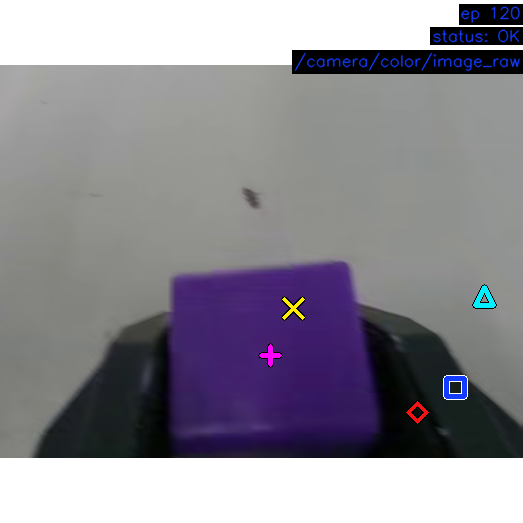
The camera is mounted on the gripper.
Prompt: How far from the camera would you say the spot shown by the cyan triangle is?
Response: The camera is 10.8 cm from the spot shown by the cyan triangle.

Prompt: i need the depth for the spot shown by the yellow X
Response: Estimated at 7.8 cm.

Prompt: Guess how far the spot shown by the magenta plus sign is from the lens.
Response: It's roughly 7.4 cm from the lens.

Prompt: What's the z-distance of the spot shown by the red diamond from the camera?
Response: That's 6.4 cm.

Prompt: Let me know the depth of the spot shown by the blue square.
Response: Close to 6.6 cm.

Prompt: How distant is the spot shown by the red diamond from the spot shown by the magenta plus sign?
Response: Straight line: 2.2 cm.

